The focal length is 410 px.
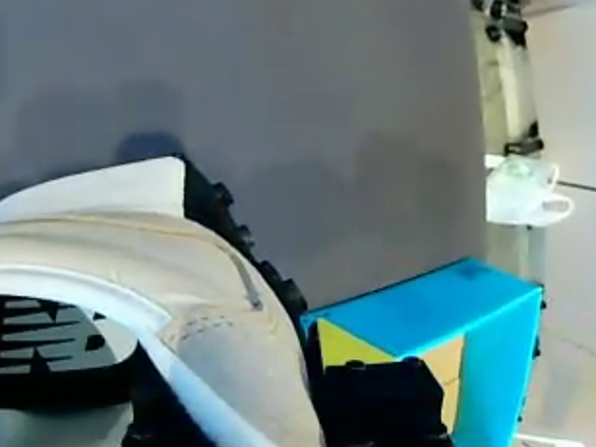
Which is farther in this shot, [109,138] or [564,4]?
[564,4]

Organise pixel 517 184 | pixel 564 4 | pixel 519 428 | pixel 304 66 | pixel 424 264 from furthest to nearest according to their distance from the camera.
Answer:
pixel 519 428 → pixel 517 184 → pixel 564 4 → pixel 424 264 → pixel 304 66

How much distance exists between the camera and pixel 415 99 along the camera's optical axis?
1.534 ft

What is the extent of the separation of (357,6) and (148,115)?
26.1 centimetres

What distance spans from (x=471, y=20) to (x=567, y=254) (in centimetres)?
152.8

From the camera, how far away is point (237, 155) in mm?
408

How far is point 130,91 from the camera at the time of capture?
0.355 meters

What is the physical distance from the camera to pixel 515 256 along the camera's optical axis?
1.773m

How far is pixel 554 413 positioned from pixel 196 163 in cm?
239.8

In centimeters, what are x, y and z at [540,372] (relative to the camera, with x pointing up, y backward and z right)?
(-88.0, -189.9, 135.3)

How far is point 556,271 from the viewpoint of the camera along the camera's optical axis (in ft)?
5.458

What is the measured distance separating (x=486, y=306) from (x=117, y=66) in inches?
18.20

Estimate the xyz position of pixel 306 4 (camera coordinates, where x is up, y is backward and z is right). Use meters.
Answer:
(0.234, -0.394, 0.010)

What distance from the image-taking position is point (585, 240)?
1.435m

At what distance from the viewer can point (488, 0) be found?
133.9 centimetres

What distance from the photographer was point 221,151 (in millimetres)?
402

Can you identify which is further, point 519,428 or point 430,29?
point 519,428
